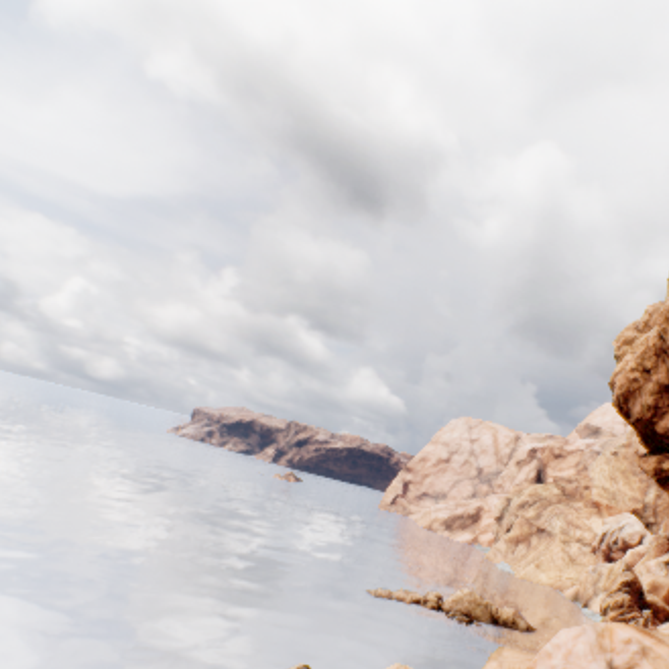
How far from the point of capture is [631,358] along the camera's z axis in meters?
52.0

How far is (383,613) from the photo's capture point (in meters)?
56.4

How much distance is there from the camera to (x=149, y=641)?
39.2 meters

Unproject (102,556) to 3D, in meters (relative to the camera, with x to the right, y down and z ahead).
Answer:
(-19.08, 19.13, 56.87)

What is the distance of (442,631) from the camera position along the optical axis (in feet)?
177

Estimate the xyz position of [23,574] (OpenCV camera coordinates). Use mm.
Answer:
(-21247, 17159, 47808)

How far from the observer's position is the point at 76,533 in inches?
2480

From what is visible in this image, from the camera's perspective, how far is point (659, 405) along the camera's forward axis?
47.0 meters

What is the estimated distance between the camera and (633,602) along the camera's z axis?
6754 cm

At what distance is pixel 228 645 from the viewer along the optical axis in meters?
41.0

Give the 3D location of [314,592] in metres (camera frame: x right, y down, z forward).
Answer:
(-1.72, 24.16, 58.66)

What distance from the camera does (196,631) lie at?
4254 centimetres
